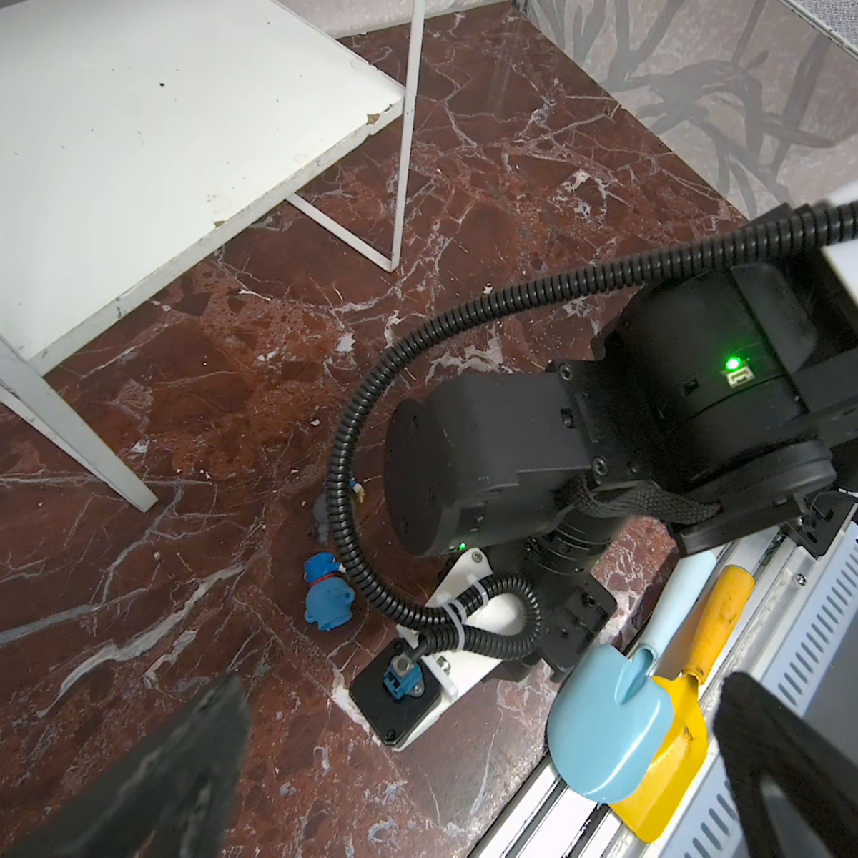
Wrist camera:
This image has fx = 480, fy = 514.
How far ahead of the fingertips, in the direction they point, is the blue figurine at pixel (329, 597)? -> 0.179 m
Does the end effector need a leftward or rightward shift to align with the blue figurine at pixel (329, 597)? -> left
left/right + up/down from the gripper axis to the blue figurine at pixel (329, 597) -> left: 0.099 m and down: 0.151 m
